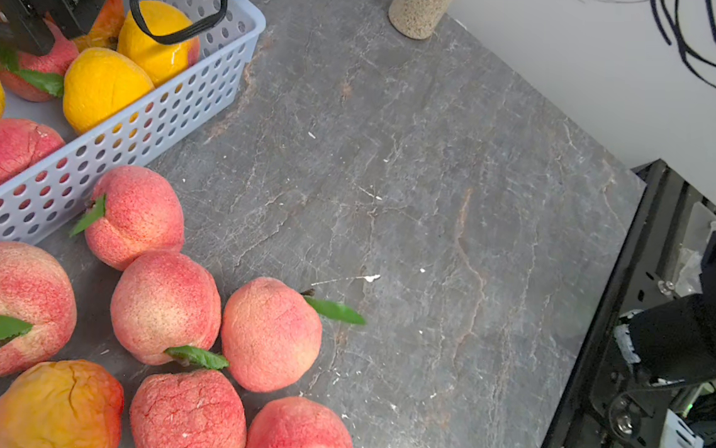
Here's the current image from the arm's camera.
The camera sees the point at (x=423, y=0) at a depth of 56.0 centimeters.
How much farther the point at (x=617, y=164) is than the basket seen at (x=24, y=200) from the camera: 43.0 centimeters.
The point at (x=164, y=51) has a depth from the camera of 33.0 centimeters.
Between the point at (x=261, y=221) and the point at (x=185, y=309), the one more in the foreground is the point at (x=185, y=309).
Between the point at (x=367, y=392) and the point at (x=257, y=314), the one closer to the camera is the point at (x=257, y=314).
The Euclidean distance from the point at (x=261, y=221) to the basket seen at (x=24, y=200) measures 18.3 centimeters.
